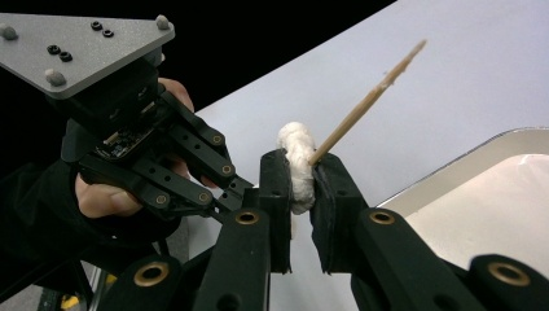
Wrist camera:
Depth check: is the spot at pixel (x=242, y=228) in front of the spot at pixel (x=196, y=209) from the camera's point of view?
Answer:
yes
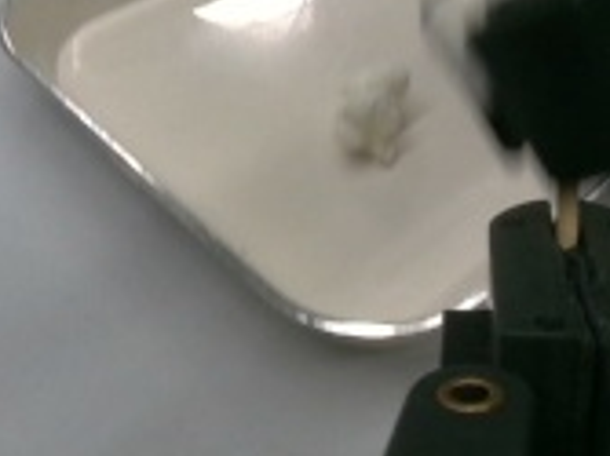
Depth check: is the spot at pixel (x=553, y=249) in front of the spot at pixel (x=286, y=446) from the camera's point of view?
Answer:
yes
